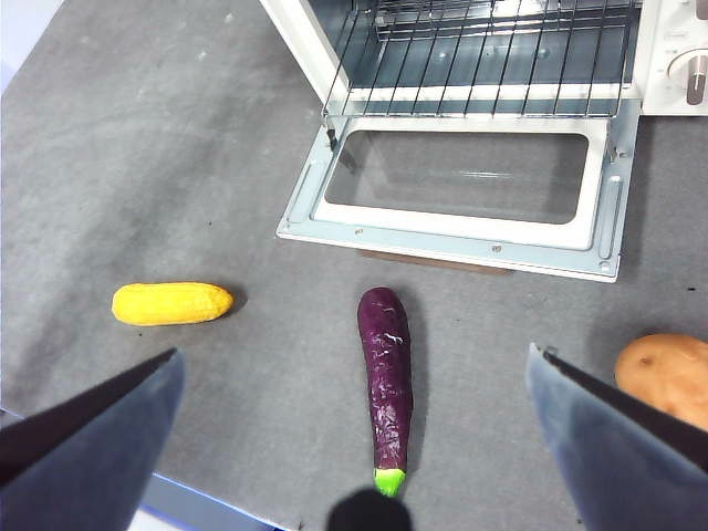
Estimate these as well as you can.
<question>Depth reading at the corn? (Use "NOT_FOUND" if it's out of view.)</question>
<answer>48.1 cm</answer>
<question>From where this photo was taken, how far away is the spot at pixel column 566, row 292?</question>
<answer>39.7 cm</answer>
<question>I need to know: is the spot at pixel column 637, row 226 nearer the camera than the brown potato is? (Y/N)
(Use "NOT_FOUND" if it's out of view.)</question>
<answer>N</answer>
